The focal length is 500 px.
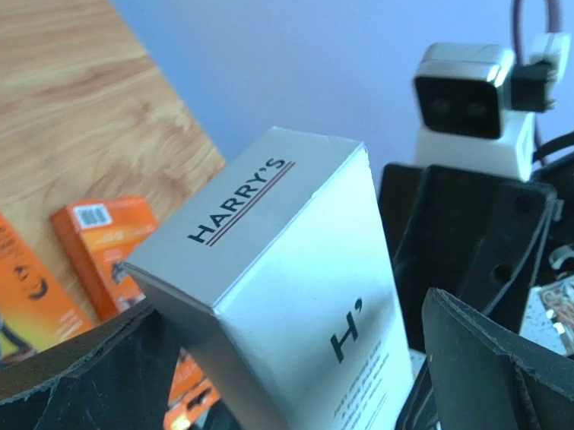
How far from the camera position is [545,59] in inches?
8.84

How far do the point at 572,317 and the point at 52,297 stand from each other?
4570mm

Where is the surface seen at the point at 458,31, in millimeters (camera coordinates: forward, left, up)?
(669, -232, 248)

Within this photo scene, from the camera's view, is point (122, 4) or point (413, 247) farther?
point (122, 4)

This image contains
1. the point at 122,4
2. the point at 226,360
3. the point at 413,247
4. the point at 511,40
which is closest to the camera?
the point at 226,360

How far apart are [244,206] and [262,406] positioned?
0.051m

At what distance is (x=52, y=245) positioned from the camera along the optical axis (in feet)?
1.275

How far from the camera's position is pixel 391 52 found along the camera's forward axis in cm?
69.5

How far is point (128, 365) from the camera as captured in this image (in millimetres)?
103

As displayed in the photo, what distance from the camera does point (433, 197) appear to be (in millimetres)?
246

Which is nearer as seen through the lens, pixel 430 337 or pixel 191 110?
pixel 430 337

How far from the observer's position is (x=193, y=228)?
4.47 inches

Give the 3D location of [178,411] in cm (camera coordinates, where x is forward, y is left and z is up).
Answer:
(39.4, 8.8, -15.9)

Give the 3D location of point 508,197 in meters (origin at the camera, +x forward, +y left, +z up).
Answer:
(0.216, -0.099, 0.008)

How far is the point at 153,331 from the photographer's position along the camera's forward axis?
119mm

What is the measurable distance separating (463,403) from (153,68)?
0.659 m

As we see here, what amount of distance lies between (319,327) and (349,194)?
34 mm

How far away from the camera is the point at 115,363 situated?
9.7 cm

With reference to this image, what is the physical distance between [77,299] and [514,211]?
0.319 metres

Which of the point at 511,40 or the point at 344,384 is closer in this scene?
the point at 344,384

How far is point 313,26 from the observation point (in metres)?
0.694

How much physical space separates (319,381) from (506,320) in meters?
0.135

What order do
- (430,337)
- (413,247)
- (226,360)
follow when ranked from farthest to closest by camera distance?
(413,247), (430,337), (226,360)
